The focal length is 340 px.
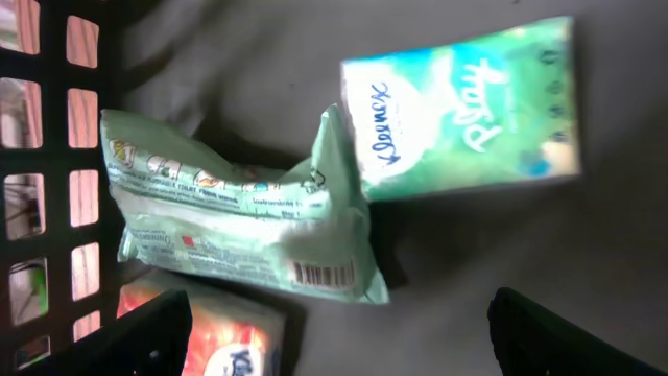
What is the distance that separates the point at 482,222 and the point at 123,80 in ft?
0.597

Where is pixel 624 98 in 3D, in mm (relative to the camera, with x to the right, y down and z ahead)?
(114, -35, 132)

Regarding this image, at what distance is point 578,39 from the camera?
13.2 centimetres

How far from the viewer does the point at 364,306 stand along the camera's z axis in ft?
0.532

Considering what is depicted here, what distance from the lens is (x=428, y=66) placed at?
0.118 metres

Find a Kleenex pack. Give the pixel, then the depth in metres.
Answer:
(464, 110), 0.118 metres

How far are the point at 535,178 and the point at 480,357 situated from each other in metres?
0.089

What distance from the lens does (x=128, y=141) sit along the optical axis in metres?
0.129

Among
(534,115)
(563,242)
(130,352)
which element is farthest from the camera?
(563,242)

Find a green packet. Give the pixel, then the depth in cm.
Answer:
(240,226), 12.6 cm

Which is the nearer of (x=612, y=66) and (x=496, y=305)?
(x=496, y=305)

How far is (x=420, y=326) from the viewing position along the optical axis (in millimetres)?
158

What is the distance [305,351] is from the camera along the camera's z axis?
6.71 inches

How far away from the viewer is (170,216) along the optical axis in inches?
5.26

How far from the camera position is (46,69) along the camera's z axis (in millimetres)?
133

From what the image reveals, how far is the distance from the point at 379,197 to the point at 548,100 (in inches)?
2.63

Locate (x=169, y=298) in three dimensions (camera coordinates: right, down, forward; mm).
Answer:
(-44, 29, 88)

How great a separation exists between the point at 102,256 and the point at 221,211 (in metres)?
0.087

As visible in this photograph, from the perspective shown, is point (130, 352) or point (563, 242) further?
point (563, 242)
